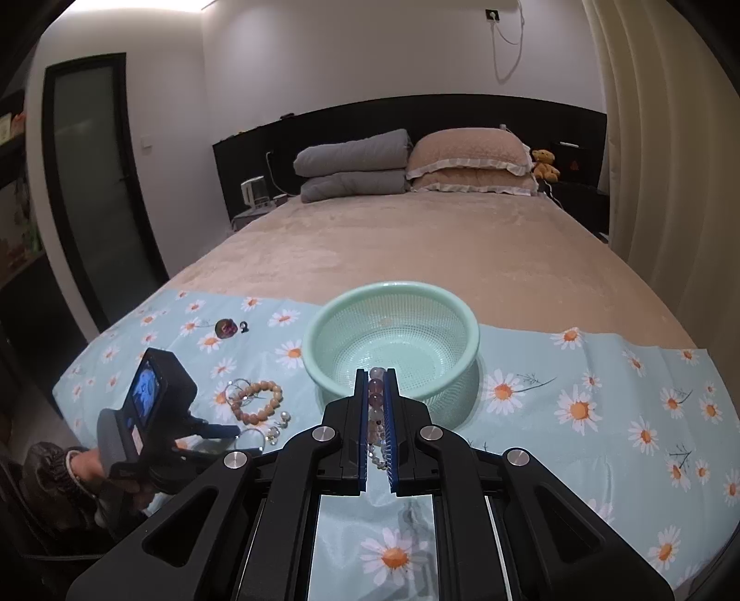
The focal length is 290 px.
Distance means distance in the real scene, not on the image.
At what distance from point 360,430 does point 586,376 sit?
0.36m

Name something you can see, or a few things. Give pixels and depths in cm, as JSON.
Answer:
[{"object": "bed", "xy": [416, 241], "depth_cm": 76.2}]

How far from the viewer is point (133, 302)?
1.43m

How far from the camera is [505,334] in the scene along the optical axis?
39.5 cm

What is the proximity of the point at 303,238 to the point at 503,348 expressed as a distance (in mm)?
737

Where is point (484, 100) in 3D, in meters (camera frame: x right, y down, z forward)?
(0.712, -1.279, 1.309)

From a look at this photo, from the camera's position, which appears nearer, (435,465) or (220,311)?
(435,465)

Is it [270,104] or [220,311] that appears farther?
[270,104]

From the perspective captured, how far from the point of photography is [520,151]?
3.775 ft

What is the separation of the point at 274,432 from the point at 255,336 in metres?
0.21

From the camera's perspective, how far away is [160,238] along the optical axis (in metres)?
1.61

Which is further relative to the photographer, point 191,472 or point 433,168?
point 433,168

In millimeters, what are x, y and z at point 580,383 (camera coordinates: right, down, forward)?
(271, 98, 281)

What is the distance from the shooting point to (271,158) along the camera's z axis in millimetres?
1876

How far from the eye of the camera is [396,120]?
152.7 cm

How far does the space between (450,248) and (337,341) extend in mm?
430

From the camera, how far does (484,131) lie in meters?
1.24

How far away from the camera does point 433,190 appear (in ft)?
4.57
